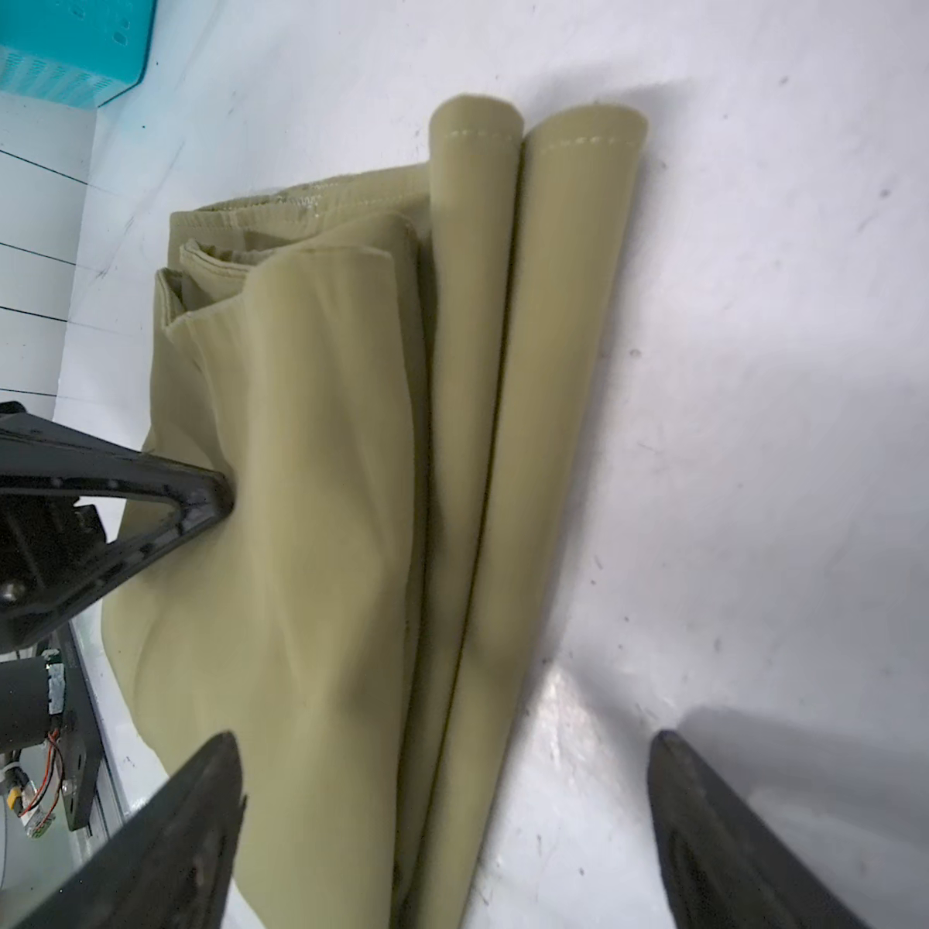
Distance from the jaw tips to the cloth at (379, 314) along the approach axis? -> 0.047 m
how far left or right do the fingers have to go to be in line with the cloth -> 0.015 m to the left
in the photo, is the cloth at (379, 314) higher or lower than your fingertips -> higher
